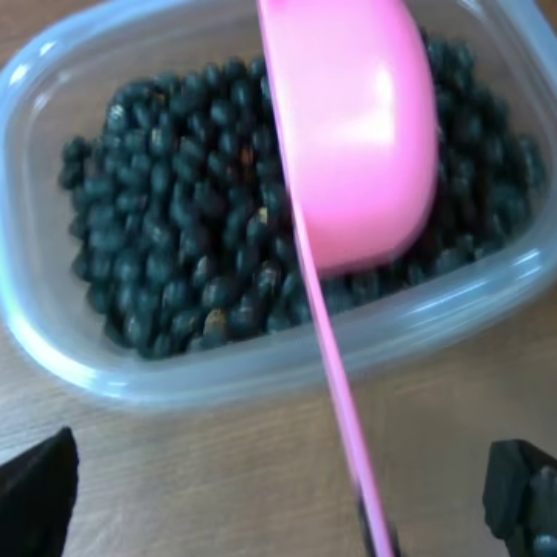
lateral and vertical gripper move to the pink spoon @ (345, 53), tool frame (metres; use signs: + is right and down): (+0.01, -0.07)
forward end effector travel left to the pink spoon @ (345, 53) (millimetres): 41
